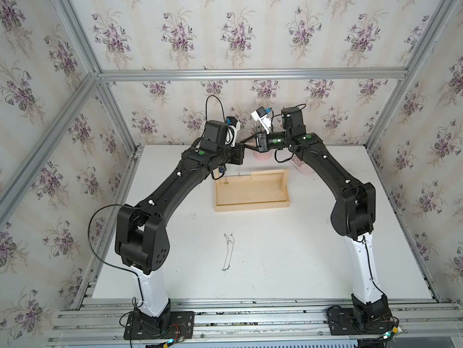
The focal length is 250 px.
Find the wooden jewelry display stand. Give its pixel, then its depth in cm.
(269, 190), 106.3 cm
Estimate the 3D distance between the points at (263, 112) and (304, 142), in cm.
18.0
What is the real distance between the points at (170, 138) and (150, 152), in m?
0.12
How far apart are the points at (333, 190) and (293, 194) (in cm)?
43.9
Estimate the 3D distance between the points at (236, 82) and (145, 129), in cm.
49.4
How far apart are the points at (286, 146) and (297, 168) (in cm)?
41.5
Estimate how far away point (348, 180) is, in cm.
61.3
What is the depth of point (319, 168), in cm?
66.7
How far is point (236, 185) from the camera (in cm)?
107.3
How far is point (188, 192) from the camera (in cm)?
57.8
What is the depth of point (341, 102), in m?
1.11
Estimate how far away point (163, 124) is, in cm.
117.0
